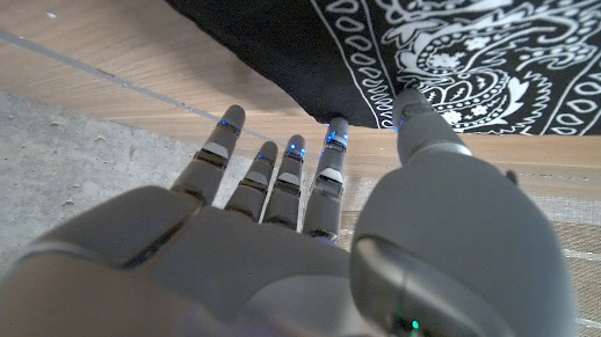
depth at the bandana @ (460, 26): 3 inches.
estimated depth of the spot at pixel (566, 229): 18 inches.
deeper object, the spot at pixel (594, 217) vs the spot at pixel (221, 83): The spot at pixel (594, 217).
distance camera to the spot at pixel (217, 14): 4 inches.
more distant of the spot at pixel (384, 9) / the spot at pixel (581, 202): The spot at pixel (581, 202).
Distance (the bandana @ (460, 26), the spot at pixel (217, 14)): 3 inches.
the spot at pixel (600, 175) camera depth: 10 inches.
